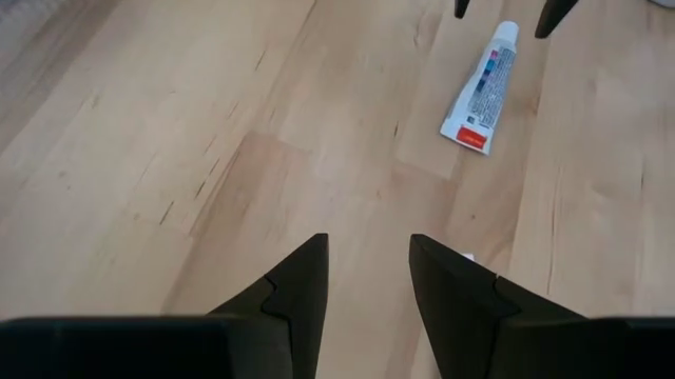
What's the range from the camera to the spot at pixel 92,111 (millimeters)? Roughly 196 mm
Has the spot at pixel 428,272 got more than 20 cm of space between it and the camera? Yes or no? No
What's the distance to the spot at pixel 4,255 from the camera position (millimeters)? Roughly 169 mm
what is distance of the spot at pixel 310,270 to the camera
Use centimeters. Roughly 7.9 cm
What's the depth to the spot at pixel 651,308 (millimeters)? Roughly 229 mm
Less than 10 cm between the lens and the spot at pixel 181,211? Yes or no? No
